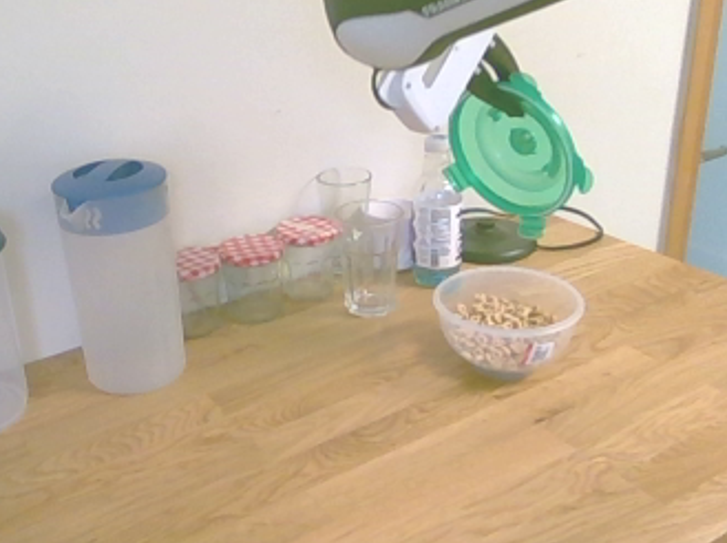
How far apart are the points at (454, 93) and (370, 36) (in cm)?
21.6
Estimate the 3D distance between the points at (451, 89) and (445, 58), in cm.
3.1
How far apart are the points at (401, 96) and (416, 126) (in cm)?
4.5
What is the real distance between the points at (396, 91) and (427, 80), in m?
0.04
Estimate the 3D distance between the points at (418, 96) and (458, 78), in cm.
5.0
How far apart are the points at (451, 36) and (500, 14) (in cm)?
4.6
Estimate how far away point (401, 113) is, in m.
0.82
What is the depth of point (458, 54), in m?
0.82
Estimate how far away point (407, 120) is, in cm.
83.0
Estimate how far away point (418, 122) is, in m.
0.82
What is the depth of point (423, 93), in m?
0.81
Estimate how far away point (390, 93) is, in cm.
80.8
